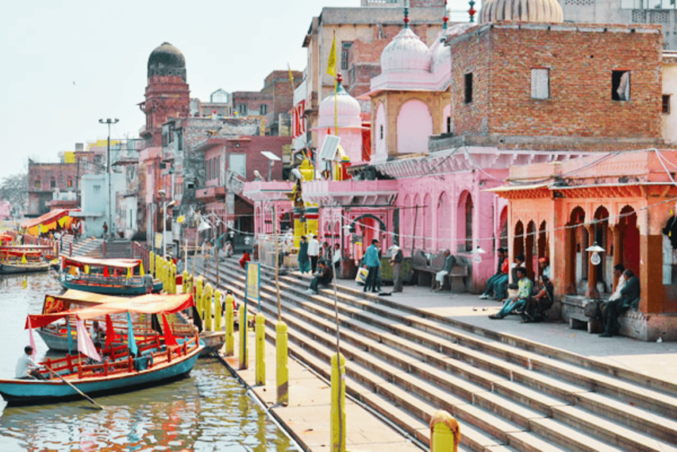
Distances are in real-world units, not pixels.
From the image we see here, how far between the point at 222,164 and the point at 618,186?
42.6m

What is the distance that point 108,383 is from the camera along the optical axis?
1991 centimetres

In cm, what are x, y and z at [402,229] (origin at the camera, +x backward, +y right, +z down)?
(-3127, 220, 14)

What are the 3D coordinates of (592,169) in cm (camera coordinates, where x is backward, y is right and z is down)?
(-1678, 467, -103)

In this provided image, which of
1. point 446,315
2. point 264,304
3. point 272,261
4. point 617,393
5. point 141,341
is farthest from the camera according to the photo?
point 272,261

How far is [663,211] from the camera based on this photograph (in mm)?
15297

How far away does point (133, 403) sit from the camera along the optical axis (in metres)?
19.6

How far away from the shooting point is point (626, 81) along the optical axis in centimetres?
2469

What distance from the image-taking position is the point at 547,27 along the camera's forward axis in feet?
79.3

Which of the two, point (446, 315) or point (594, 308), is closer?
point (594, 308)

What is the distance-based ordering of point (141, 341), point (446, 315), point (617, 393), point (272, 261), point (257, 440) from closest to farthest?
1. point (617, 393)
2. point (257, 440)
3. point (446, 315)
4. point (141, 341)
5. point (272, 261)

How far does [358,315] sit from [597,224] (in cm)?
626

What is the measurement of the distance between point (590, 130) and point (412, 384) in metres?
11.6

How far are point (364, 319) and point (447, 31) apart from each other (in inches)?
539

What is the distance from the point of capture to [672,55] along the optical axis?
84.1 ft

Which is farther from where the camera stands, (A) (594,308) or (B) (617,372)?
(A) (594,308)

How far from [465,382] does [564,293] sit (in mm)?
3995

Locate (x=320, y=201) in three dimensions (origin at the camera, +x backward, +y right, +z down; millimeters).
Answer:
(-35656, -709, -954)

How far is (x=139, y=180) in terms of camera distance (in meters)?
78.2

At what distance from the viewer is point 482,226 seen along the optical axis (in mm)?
24125

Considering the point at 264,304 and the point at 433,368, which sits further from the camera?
the point at 264,304

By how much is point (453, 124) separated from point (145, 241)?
5128cm

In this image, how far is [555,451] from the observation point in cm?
1159
